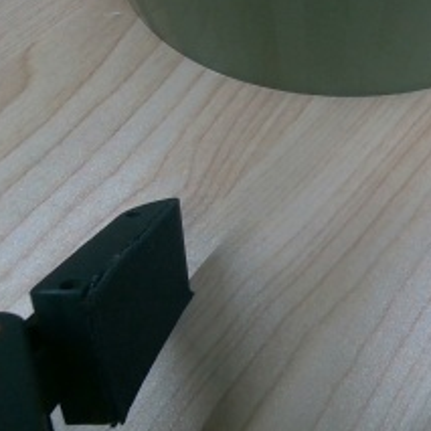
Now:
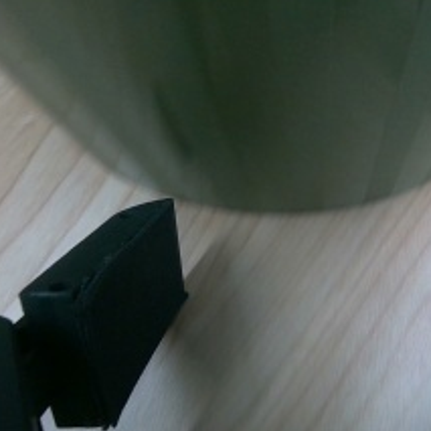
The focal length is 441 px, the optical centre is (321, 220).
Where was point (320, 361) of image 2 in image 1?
[359, 204]
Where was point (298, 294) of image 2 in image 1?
[342, 155]
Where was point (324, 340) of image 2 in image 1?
[363, 190]
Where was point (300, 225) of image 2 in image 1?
[346, 105]
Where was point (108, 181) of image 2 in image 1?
[183, 62]
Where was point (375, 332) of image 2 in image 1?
[406, 187]
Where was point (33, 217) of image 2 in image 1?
[120, 85]
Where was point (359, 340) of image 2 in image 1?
[392, 192]
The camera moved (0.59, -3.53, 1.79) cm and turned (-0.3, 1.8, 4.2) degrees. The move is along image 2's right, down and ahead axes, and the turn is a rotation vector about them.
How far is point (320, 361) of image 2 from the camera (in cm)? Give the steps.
Match in image 1: (359, 204)
Lens distortion: small
Corrected for the turn = (359, 204) rotated by (0.3, -1.8, -4.2) degrees = (344, 199)
Shift in y = 199 - 361 = -162 px
Pixels from centre = 199 - 220 = -21 px
Depth = (focal length * move down - pixels from centre * move ahead) / shift = (441 * (-3.53) - (-21) * 1.79) / (-162) = (-1556.73 - (-37.59)) / (-162) = -1519.14 / (-162) = 9.4 cm
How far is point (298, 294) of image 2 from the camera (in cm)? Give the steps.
Match in image 1: (342, 155)
Lens distortion: small
Corrected for the turn = (342, 155) rotated by (0.3, -1.8, -4.2) degrees = (323, 152)
Shift in y = 152 - 294 = -142 px
Pixels from centre = 152 - 220 = -68 px
Depth = (focal length * move down - pixels from centre * move ahead) / shift = (441 * (-3.53) - (-68) * 1.79) / (-142) = (-1556.73 - (-121.72)) / (-142) = -1435.01 / (-142) = 10.1 cm
